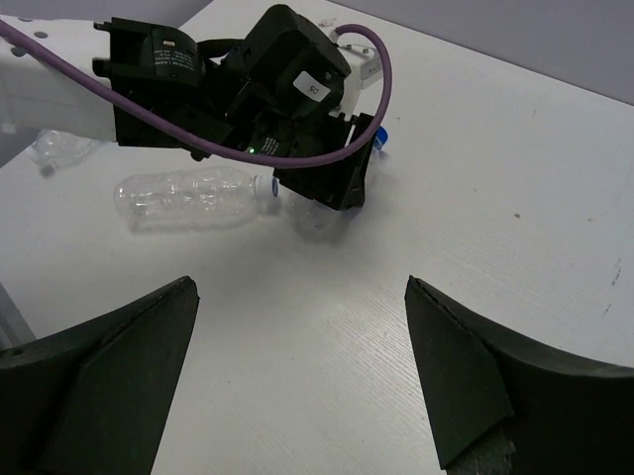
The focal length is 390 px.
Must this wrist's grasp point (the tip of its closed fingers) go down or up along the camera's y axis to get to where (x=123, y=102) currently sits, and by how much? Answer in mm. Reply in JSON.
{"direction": "up", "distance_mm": 104}

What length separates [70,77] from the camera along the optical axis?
0.224 meters

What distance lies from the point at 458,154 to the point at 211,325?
1.199 feet

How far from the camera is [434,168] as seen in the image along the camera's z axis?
486mm

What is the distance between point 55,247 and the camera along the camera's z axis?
1.790ft

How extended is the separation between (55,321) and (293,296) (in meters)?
0.311

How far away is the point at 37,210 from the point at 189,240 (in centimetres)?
28.1

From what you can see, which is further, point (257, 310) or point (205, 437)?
point (257, 310)

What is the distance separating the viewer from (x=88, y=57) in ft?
0.760

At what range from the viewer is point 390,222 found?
46.2cm

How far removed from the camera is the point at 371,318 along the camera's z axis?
413 mm

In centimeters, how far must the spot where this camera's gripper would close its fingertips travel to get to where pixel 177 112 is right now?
18.1

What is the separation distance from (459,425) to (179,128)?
0.826ft

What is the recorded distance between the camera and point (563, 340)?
0.367 m

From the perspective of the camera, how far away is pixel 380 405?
371 mm

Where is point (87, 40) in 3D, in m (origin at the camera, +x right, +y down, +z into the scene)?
(-0.143, -0.127, 0.238)

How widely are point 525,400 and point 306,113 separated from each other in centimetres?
27.6

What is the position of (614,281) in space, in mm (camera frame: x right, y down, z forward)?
(297, 38, 383)

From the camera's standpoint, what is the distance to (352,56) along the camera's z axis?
335 mm

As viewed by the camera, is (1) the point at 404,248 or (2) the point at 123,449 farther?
(1) the point at 404,248

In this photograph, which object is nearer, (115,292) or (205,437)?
(205,437)

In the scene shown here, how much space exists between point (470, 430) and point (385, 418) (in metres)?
0.306

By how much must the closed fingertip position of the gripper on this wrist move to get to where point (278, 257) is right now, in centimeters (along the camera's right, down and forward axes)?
(-4.0, 0.1, 31.9)

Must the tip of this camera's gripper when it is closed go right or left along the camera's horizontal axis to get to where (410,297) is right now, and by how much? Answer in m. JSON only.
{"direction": "right", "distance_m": 0.040}

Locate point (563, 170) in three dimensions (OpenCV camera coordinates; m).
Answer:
(0.288, -0.085, 0.451)

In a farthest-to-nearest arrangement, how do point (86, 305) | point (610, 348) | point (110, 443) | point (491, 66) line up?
point (491, 66) > point (86, 305) > point (610, 348) > point (110, 443)

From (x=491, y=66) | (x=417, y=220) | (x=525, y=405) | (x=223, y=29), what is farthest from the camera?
(x=223, y=29)
